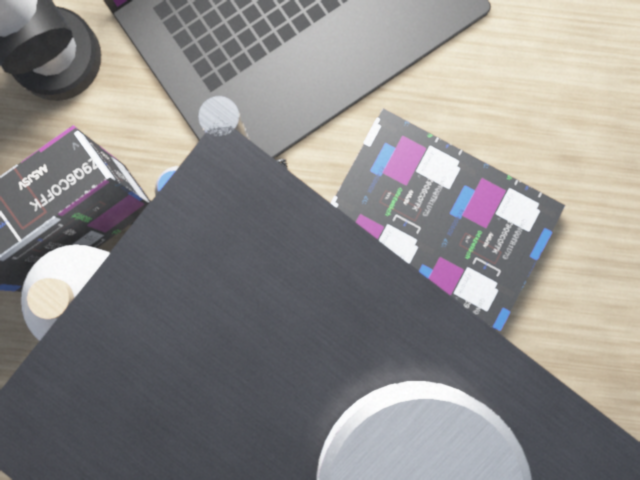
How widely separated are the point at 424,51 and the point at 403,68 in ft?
0.095

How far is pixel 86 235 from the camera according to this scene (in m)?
0.921

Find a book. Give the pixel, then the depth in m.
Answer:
[448, 214], 0.976 m

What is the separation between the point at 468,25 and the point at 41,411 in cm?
73.5

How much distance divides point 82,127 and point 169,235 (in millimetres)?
644

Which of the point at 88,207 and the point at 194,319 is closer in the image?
the point at 194,319

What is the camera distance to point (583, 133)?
3.333ft

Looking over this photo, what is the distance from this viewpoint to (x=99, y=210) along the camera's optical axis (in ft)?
2.847

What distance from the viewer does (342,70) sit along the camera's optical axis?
1.009 m

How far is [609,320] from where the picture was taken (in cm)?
100.0

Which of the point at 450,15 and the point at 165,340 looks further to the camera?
the point at 450,15

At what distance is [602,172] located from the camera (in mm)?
1013

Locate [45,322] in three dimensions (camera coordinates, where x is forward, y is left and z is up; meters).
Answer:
(0.726, 0.210, -0.063)

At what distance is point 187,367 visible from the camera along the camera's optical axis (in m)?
0.407

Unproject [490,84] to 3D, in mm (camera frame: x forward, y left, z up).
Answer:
(1020, -184, 167)

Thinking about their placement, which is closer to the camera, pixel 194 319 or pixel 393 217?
pixel 194 319

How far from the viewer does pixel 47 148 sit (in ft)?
2.606

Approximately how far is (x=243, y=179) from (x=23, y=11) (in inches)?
19.69
